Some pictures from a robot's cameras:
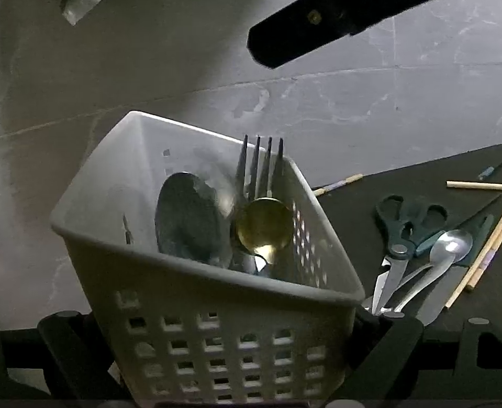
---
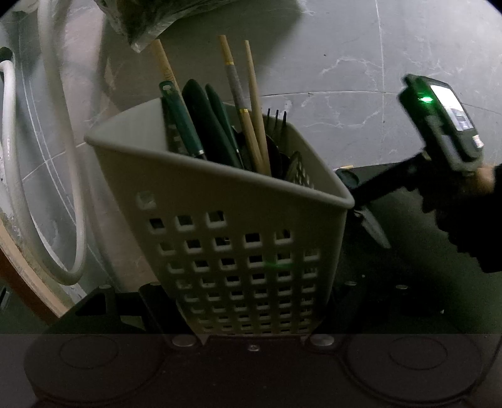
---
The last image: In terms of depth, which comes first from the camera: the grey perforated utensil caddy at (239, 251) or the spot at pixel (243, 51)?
the grey perforated utensil caddy at (239, 251)
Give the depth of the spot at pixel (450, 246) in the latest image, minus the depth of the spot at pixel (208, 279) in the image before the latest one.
11.9 cm
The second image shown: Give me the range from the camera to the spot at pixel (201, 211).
6.8 cm
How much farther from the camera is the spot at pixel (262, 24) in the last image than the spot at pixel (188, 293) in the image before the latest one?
15.7 cm
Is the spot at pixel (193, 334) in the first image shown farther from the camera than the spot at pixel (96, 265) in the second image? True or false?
false
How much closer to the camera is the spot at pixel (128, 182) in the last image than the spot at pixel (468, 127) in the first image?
48.4 cm
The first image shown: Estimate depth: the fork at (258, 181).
20.2 cm
